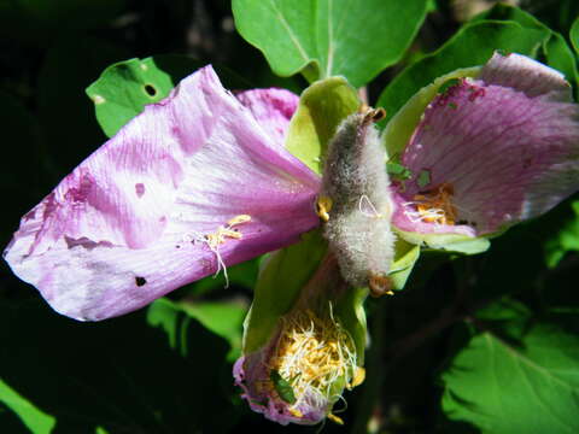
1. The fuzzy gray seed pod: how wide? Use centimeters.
Approx. 1.2 cm.
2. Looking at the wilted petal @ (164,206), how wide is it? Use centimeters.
Approx. 2.6 cm.
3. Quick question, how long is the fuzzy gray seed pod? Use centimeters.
Approx. 2.9 cm.
